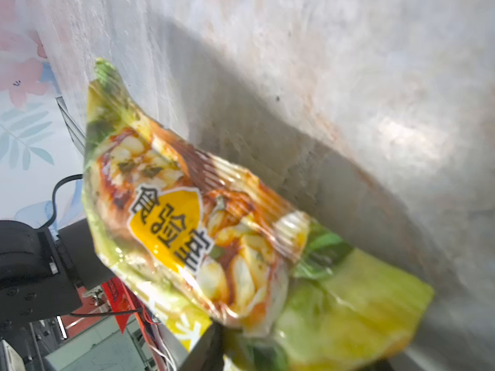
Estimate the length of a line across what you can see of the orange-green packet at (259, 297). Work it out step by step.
True size ≈ 10.6 cm
Edges: (83, 175), (360, 367)
Size in the image = √((360 − 83)² + (367 − 175)²) = 337 px
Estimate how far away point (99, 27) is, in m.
0.185
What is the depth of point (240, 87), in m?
0.098
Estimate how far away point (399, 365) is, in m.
0.089
